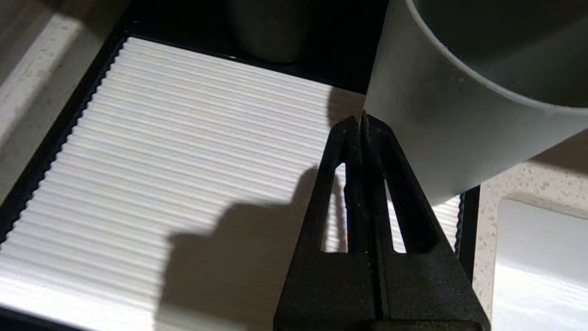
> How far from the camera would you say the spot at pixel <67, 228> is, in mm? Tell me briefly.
The range from the camera to the spot at pixel <67, 228> is 183 mm.
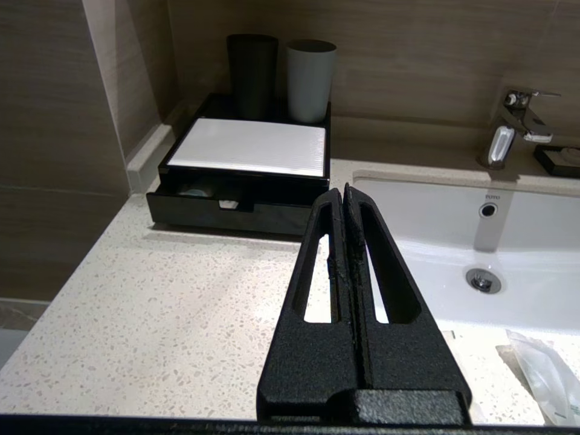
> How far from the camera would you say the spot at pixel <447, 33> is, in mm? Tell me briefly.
The range from the camera to the spot at pixel <447, 33> is 602 mm.
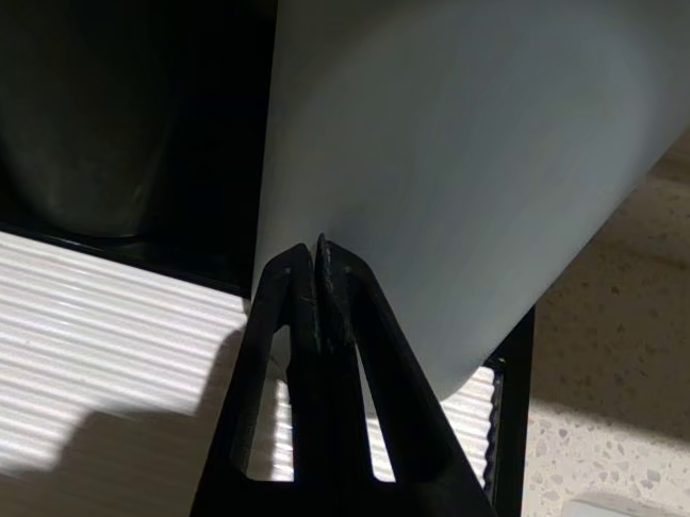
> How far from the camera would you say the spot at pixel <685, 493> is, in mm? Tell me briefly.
The range from the camera to the spot at pixel <685, 493> is 249 mm.
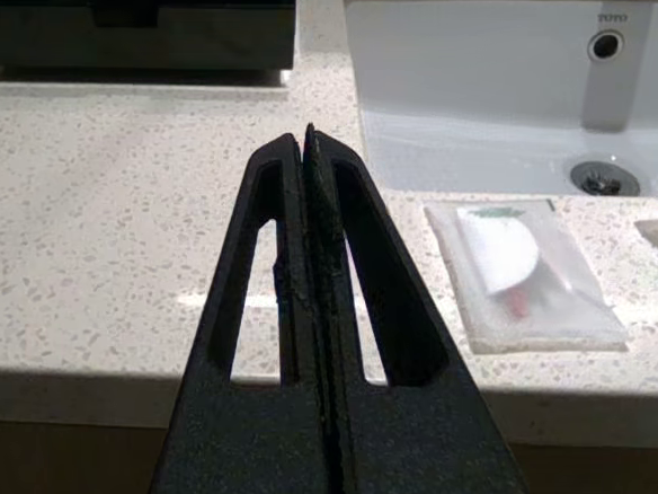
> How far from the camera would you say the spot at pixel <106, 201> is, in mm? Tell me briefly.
The range from the camera to the spot at pixel <106, 201> is 378 mm.
